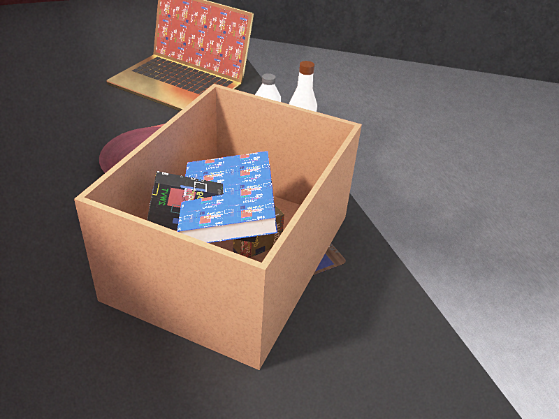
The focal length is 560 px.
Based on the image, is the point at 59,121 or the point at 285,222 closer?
the point at 285,222

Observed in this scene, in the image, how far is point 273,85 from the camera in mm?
1235

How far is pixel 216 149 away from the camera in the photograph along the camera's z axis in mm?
1152

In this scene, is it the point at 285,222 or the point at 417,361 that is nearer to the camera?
the point at 417,361

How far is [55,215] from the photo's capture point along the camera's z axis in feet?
3.561

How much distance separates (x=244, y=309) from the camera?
2.526 ft

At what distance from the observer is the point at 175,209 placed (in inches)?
35.00

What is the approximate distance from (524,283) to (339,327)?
1.637m

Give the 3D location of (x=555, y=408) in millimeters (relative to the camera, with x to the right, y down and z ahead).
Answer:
(918, 661, 1847)

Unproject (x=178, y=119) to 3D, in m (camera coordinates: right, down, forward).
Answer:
(-0.176, -0.157, 0.971)

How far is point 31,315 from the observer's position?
899mm

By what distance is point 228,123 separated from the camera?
1102mm

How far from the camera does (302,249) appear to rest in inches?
34.02

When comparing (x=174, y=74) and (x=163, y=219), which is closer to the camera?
(x=163, y=219)

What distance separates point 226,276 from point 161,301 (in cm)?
15.9

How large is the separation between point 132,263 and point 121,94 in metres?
0.769

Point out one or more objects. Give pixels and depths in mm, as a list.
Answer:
- laptop (190, 53): 1563 mm
- book (236, 202): 861 mm

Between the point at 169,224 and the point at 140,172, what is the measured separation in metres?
0.098
